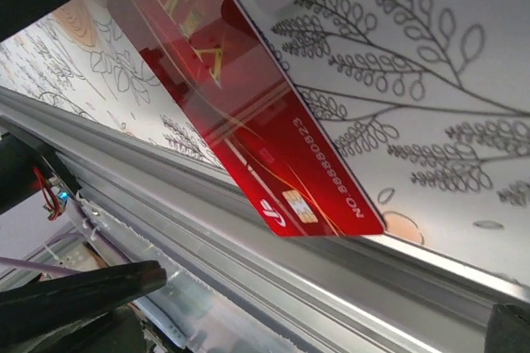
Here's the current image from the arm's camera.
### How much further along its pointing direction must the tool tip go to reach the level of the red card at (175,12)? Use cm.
About 2.6 centimetres.

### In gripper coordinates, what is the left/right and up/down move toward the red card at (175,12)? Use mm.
34 millimetres to the left / 69 millimetres up.

